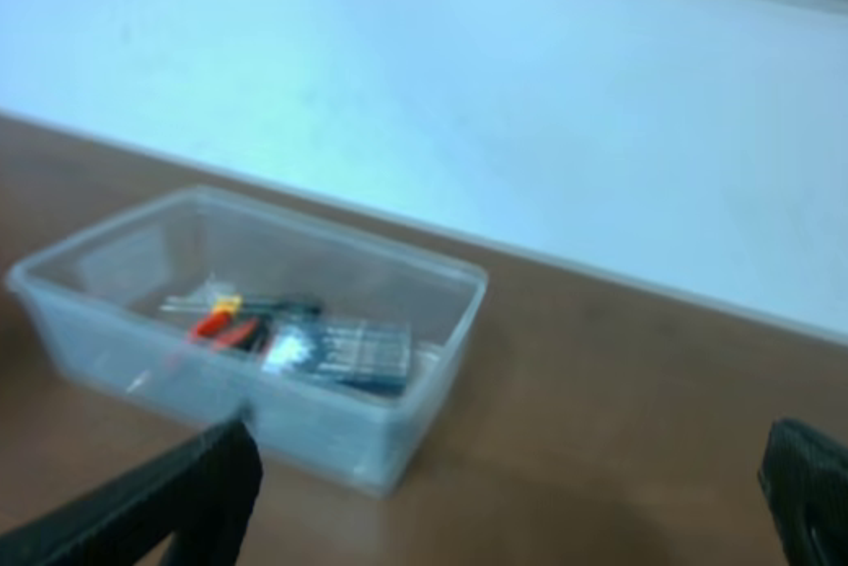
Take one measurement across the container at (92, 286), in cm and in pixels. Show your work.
Actual span ≈ 20.3 cm
Edge pixels: (195, 422), (276, 207)
Apparent span = √((276 - 195)² + (422 - 207)²) = 230 px
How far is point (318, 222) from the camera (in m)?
0.707
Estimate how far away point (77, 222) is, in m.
0.612
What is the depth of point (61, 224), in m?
0.603
